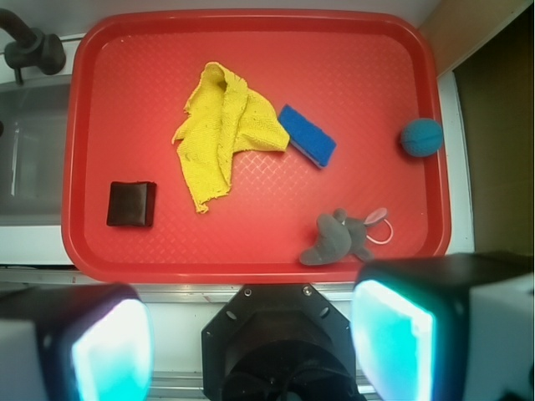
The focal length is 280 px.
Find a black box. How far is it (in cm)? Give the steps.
Location: (131, 205)
Edges: (108, 203), (154, 205)
Span in the image = √((154 - 108)² + (205 - 203)²) = 46 px
True span ≈ 4.4 cm
Distance from the camera = focal length × true span / span in the image = 280 × 4.4 / 46 = 26.8 cm
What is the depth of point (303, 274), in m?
0.273
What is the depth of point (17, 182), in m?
0.293
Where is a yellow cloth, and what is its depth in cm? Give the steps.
Location: (221, 133)
Edges: (180, 158), (261, 95)
Span in the image = √((261 - 180)² + (158 - 95)²) = 103 px
True span ≈ 10.6 cm
Distance from the camera = focal length × true span / span in the image = 280 × 10.6 / 103 = 28.8 cm
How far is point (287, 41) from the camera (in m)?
0.306
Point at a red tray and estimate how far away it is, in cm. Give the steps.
Location: (250, 259)
Edges: (66, 147), (399, 147)
Span in the image = 399 - 66 = 333 px
True span ≈ 36.1 cm
Distance from the camera = focal length × true span / span in the image = 280 × 36.1 / 333 = 30.4 cm
